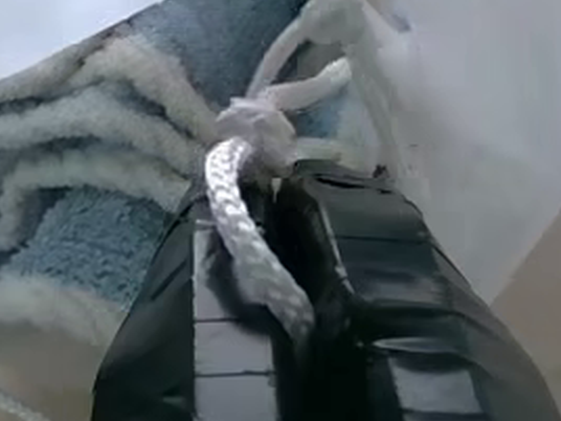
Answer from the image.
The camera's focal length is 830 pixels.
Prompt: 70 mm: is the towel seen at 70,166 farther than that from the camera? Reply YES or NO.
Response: YES

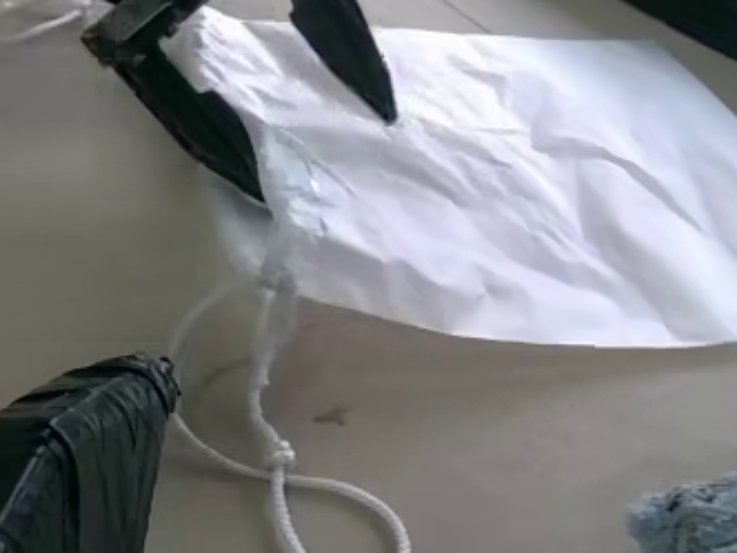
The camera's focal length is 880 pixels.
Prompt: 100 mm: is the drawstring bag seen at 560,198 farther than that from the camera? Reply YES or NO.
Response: YES

